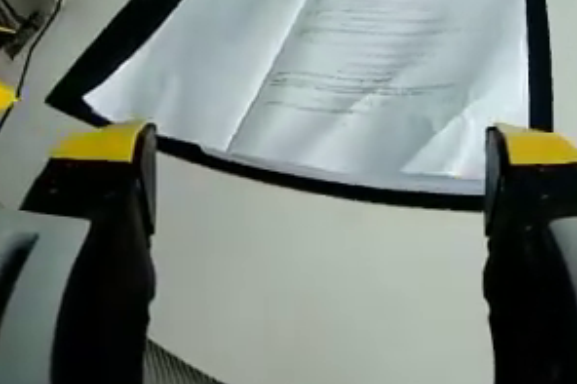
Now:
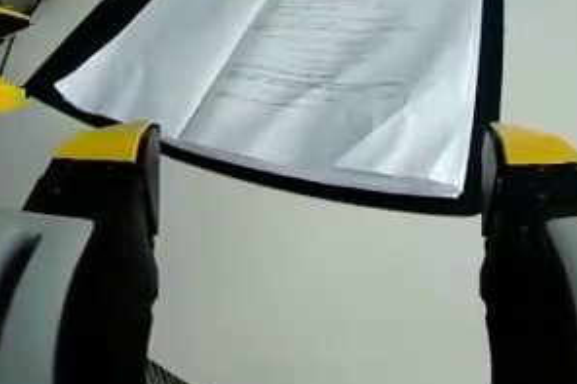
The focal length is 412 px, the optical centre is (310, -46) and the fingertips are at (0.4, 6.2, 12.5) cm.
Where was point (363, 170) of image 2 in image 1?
[433, 174]
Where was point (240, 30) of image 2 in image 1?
[281, 36]
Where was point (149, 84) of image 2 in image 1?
[186, 95]
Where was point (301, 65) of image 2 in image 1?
[350, 70]
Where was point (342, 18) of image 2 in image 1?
[386, 21]
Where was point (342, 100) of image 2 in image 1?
[399, 104]
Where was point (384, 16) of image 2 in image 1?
[430, 18]
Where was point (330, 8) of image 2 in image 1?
[373, 11]
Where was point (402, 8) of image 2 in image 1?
[447, 9]
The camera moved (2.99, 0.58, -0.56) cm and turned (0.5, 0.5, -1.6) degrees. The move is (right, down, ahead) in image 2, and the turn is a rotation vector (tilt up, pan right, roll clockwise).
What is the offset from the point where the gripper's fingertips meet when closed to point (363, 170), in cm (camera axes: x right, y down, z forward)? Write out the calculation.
Same point in image 1: (433, 174)
Lens distortion: too large to triangulate
Estimated depth ≈ 19.3 cm
Right of the camera ≈ 2.8 cm
Down from the camera ≈ 11.3 cm
From the fingertips = (right, down, depth) − fingertips = (2.8, 11.3, 19.3) − (0.4, 6.2, 12.5) = (2.4, 5.1, 6.8) cm
Would the fingertips close on that exact spot? no
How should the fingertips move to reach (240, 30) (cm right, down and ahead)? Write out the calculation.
Same point in image 1: (281, 36)
Lens distortion: small
Without the rotation = (281, 36) rotated by (-0.5, -0.5, 1.6) degrees = (275, 39)
Shift in x = 275 − 240 = 35 px
Pixels from centre = 275 − 310 = -35 px
Depth = (focal length × move right − pixels from centre × move ahead) / shift = (412 × 2.99 − (-35) × (-0.56)) / 35 = (1231.88 − 19.6) / 35 = 1212.28 / 35 = 34.6 cm
Right of the camera ≈ -6.0 cm
Down from the camera ≈ 6.5 cm
From the fingertips = (right, down, depth) − fingertips = (-6.0, 6.5, 34.6) − (0.4, 6.2, 12.5) = (-6.4, 0.3, 22.1) cm
Would the fingertips close on that exact spot? no
